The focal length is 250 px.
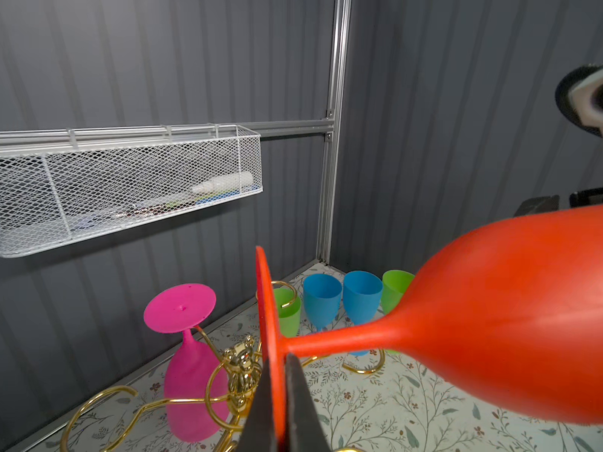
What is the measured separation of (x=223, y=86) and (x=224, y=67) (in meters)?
0.03

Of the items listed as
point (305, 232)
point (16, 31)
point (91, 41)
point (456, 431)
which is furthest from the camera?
point (305, 232)

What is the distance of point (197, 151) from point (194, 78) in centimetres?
17.3

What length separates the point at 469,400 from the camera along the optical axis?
528 mm

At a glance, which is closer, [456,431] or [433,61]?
[456,431]

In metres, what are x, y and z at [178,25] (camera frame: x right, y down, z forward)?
(-0.217, -0.331, 0.428)

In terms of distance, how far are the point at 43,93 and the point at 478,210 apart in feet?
2.81

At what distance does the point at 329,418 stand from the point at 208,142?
1.680 ft

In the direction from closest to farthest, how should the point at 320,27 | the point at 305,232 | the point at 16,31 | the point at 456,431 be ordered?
the point at 16,31
the point at 456,431
the point at 320,27
the point at 305,232

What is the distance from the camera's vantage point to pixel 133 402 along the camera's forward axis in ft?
1.54

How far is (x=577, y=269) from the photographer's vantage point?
0.09 metres

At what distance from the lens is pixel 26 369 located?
0.39 m

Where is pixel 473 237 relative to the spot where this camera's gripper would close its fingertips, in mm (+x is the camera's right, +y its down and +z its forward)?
(78, -47, 16)

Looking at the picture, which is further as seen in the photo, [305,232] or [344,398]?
[305,232]

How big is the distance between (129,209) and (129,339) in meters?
0.32

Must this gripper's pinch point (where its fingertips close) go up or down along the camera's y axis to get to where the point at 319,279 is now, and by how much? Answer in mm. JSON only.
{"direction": "down", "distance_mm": 64}

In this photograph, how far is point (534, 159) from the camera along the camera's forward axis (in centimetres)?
55.8

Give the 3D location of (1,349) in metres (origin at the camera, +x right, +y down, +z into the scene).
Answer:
(-0.479, 0.185, 0.362)

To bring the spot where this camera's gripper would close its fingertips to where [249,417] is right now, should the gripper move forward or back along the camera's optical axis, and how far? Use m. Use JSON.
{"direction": "back", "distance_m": 0.029}

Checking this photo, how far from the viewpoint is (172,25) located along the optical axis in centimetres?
42.1

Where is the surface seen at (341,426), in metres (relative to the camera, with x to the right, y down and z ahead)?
(0.070, 0.340, 0.465)

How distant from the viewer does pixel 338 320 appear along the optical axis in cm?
69.4

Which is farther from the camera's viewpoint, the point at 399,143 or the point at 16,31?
the point at 399,143

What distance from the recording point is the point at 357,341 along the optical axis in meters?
0.10

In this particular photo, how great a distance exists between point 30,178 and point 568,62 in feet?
2.76

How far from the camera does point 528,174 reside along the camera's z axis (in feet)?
1.87

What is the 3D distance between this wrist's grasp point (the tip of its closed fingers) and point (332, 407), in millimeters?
491
